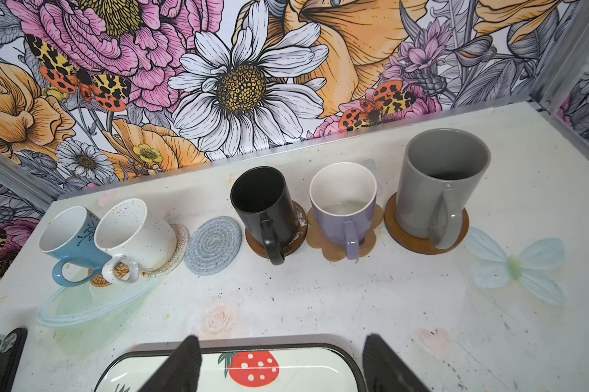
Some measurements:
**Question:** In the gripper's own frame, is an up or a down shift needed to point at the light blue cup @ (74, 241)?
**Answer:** down

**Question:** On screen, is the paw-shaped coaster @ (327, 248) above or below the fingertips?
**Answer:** above

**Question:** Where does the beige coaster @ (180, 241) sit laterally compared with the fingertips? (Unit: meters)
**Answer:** left 0.188

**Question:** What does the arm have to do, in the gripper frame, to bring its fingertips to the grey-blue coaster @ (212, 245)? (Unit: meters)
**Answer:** left 0.119, down 0.154, forward 0.296

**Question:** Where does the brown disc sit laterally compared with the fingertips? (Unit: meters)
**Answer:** left 0.039

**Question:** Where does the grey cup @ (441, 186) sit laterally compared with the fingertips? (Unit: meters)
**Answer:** right 0.171

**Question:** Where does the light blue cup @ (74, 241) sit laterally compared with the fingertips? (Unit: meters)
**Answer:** left 0.319

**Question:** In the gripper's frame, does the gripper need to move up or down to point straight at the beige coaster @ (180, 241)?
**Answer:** down

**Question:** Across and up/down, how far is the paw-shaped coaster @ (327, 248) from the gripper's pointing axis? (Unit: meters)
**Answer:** right 0.076, down 0.127

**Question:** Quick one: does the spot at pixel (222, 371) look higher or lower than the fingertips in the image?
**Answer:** lower

